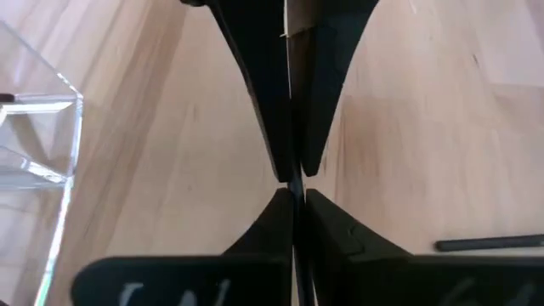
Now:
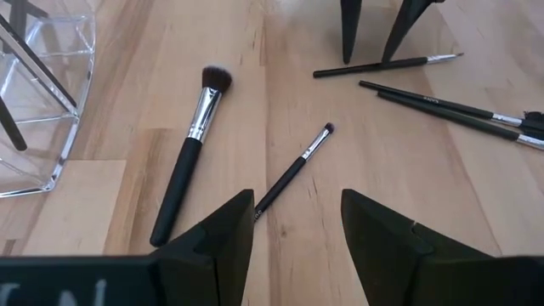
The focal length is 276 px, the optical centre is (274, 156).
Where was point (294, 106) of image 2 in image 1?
out of view
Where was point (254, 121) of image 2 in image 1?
out of view
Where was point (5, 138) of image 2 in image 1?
out of view
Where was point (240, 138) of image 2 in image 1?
out of view
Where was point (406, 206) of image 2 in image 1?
out of view
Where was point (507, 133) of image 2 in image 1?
out of view
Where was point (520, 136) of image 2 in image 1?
out of view
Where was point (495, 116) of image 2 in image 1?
out of view
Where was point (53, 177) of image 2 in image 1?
out of view
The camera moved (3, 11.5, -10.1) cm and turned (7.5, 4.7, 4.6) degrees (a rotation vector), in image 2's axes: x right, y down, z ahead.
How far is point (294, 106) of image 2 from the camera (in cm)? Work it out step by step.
Same point in image 1: out of view, so can't triangulate
Depth by eye ≈ 21.1 cm
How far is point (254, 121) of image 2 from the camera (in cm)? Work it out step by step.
Same point in image 1: out of view, so can't triangulate
Depth by eye ≈ 20.1 cm
